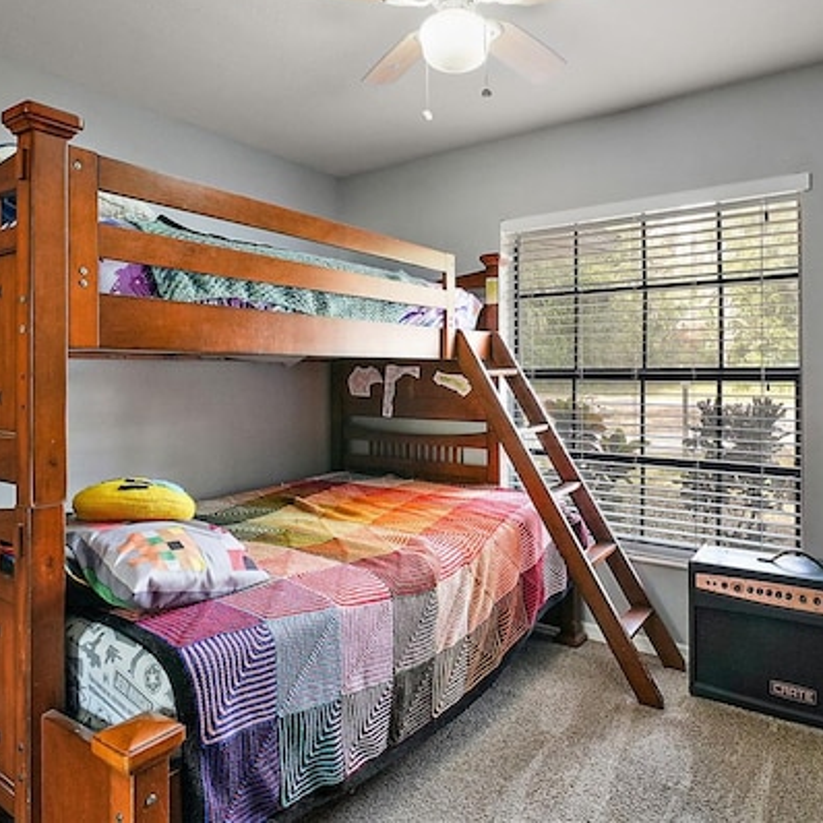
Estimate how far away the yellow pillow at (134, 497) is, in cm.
198.7
